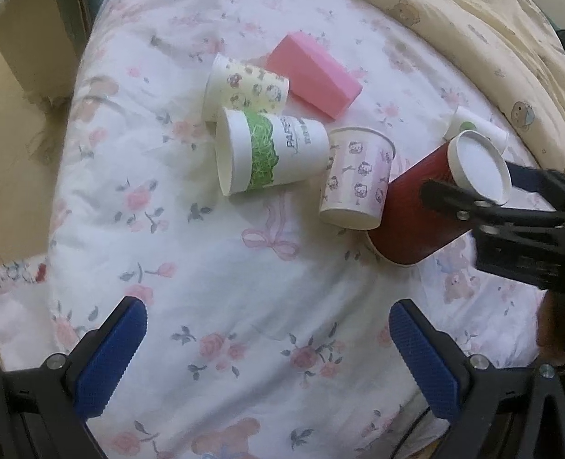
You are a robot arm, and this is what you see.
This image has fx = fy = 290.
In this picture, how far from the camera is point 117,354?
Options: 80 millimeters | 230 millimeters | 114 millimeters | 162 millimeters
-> 80 millimeters
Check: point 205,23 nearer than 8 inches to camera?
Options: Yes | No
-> No
